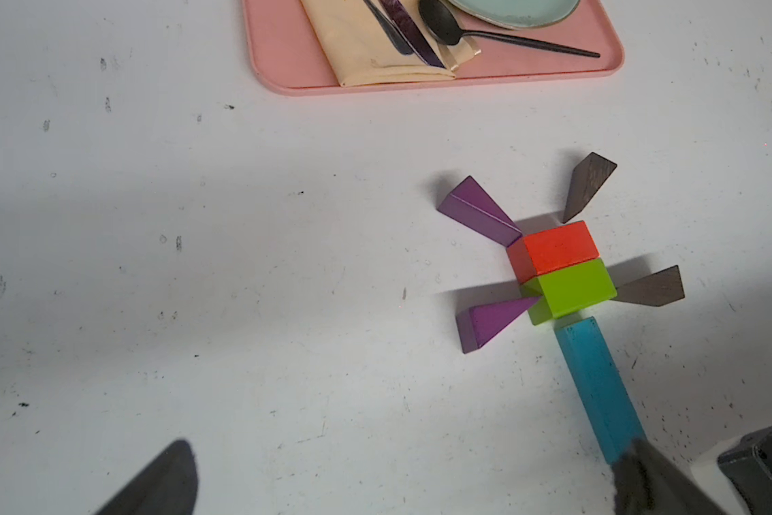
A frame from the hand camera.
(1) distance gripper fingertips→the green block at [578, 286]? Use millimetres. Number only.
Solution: 277
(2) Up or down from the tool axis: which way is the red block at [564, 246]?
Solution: down
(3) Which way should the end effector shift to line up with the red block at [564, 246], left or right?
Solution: right
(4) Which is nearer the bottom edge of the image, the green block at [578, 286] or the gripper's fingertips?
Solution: the gripper's fingertips
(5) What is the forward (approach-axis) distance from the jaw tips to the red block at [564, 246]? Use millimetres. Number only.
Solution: 236
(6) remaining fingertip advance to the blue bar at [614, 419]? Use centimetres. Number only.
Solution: 15.9
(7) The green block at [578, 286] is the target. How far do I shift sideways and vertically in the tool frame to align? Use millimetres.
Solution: 128 right / 120 down
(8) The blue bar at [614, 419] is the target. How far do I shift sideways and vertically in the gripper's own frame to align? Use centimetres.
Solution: 14.6 right / 18.6 down
